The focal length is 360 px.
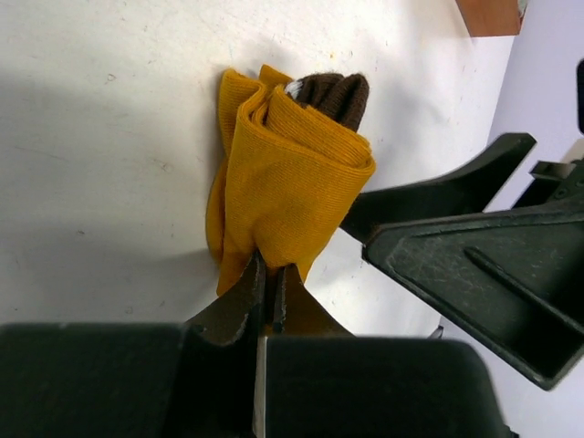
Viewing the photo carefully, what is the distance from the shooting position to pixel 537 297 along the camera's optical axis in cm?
12.5

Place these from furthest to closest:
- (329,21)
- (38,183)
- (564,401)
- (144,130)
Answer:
(564,401) > (329,21) > (144,130) > (38,183)

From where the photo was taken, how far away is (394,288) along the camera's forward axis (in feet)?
1.300

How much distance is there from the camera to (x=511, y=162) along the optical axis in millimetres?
193

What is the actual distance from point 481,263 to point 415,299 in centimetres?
39.0

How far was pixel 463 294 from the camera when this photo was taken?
0.420 feet

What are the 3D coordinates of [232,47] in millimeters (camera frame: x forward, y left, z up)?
(141, 23, 69)

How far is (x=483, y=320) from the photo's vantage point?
0.131m

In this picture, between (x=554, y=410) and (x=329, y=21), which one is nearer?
(x=329, y=21)

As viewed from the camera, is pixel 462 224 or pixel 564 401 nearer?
pixel 462 224

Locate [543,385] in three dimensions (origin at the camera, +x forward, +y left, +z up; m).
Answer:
(0.122, -0.087, -0.057)

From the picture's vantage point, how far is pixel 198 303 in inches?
6.28

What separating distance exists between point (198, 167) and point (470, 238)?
0.104m

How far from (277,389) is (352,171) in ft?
0.297

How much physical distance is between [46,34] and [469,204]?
196 mm

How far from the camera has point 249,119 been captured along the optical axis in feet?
0.384

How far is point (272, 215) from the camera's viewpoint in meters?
0.124

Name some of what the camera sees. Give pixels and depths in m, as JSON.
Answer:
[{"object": "mustard-yellow sock", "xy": [292, 173], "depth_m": 0.115}, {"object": "dark brown sock", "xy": [336, 91], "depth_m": 0.122}]
